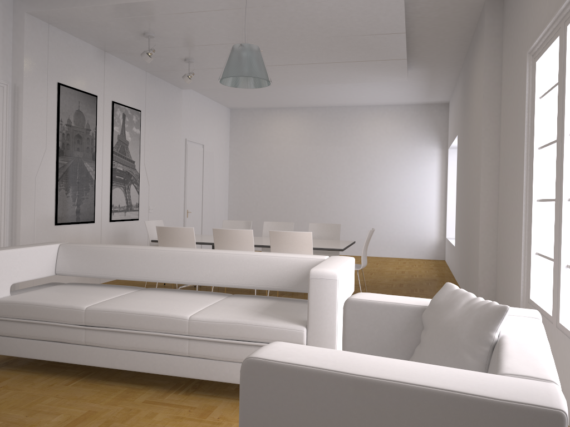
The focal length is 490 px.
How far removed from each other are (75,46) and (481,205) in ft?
17.7

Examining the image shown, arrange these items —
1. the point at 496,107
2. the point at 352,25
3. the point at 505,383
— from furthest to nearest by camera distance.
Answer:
the point at 352,25, the point at 496,107, the point at 505,383

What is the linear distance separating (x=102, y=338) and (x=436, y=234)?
907 centimetres

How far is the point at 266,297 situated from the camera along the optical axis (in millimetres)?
3686

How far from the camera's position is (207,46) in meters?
6.70

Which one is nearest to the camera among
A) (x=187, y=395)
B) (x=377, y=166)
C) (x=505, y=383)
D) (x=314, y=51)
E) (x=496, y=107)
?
(x=505, y=383)

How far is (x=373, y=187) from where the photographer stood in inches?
449

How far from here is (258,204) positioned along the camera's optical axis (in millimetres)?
12108

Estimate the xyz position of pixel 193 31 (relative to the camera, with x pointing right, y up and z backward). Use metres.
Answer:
(-1.14, 2.13, -6.13)

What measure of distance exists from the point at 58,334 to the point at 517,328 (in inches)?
114

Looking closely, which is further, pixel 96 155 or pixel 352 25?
pixel 96 155

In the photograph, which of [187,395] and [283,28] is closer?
[187,395]

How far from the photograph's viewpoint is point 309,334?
114 inches

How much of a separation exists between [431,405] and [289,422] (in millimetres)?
366

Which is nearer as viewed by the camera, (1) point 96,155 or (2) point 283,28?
(2) point 283,28

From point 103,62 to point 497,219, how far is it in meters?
5.60

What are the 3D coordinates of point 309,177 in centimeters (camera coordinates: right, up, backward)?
(59, 62, -1178)

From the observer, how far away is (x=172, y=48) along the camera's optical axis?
6812mm

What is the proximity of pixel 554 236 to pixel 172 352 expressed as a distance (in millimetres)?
2673

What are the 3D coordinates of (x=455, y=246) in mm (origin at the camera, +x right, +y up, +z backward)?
(2932, -740, -8510)

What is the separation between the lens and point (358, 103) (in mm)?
11189

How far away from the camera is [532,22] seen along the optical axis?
13.0 feet

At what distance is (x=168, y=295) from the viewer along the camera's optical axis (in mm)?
3659
